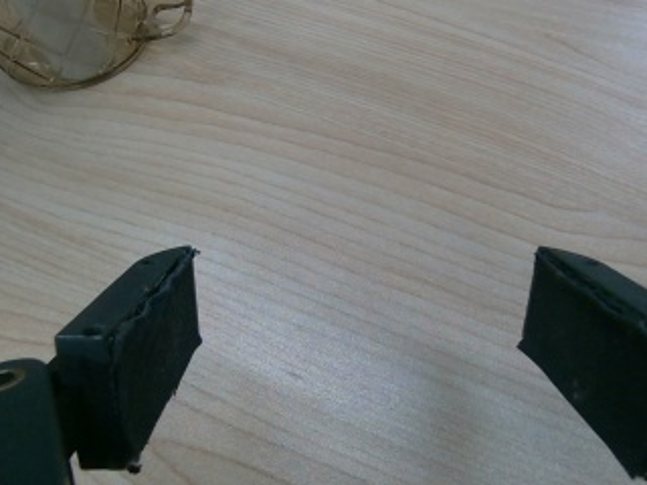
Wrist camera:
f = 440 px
Let me know the depth of the spot at pixel column 643, row 166.
Answer:
The camera sees the spot at pixel column 643, row 166 at a depth of 167 mm.
How far are the spot at pixel column 302, row 134 and the spot at pixel column 9, row 263 from each other?
Answer:
Taking depth into account, the spot at pixel column 302, row 134 and the spot at pixel column 9, row 263 are 116 mm apart.
Which one is farther, camera-wise: the spot at pixel column 9, row 263 or the spot at pixel column 409, row 122?
Answer:
Between the spot at pixel column 9, row 263 and the spot at pixel column 409, row 122, the object deeper in the scene is the spot at pixel column 409, row 122.
